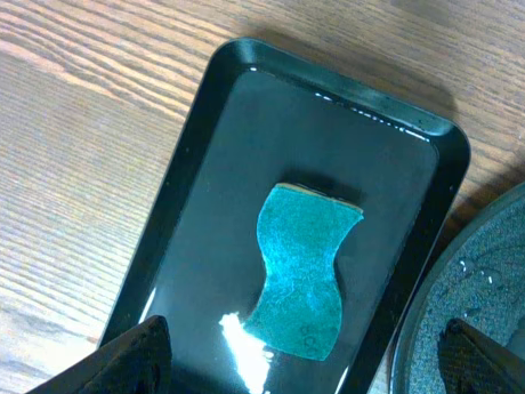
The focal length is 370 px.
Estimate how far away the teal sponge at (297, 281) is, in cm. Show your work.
Actual size ≈ 11.8 cm
Opposite edges: (283, 351), (315, 192)
Size in the image = √((315 - 283)² + (351 - 192)²) = 162 px
Distance from the camera = focal length · actual size / size in the image = 370 · 11.8 / 162 = 27.0 cm
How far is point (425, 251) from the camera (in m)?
0.27
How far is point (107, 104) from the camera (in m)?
0.29
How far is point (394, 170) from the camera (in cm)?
28.9
